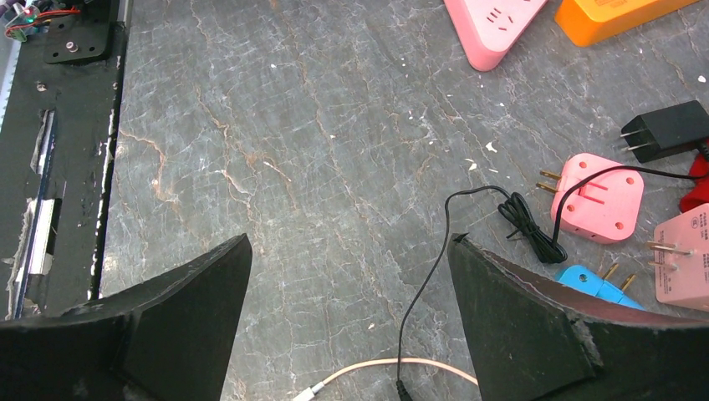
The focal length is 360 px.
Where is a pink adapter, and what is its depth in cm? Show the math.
Position in the image: (680, 244)
Edges: (678, 215), (678, 305)
Size in pixels = 305 - 215 = 90 px
Physical size ≈ 6.2 cm
Distance = focal length * physical size / size in pixels = 360 * 6.2 / 90 = 24.8 cm
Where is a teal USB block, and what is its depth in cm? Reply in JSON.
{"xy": [577, 277], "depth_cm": 26.0}
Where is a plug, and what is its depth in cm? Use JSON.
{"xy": [601, 209], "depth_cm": 27.5}
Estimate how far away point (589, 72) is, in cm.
33.5
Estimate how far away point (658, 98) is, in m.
0.320
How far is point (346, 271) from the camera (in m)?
0.291
